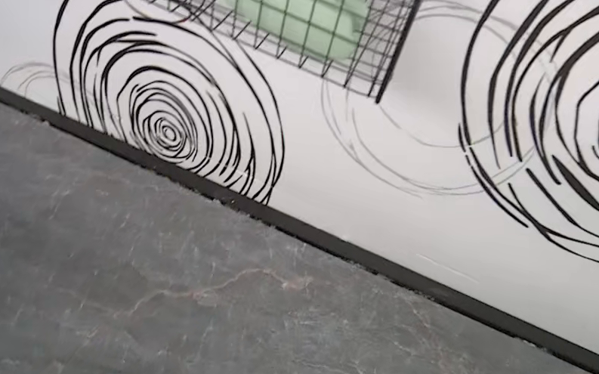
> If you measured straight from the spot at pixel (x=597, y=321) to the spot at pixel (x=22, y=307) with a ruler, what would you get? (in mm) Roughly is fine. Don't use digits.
five hundred ninety-one millimetres
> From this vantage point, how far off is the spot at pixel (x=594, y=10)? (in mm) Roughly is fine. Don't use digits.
three hundred eighty-nine millimetres
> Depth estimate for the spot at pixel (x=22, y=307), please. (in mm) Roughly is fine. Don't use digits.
four hundred sixty-seven millimetres
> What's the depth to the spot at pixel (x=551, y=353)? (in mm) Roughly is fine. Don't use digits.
five hundred fifty-four millimetres
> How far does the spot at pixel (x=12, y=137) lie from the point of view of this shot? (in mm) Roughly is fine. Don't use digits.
six hundred millimetres
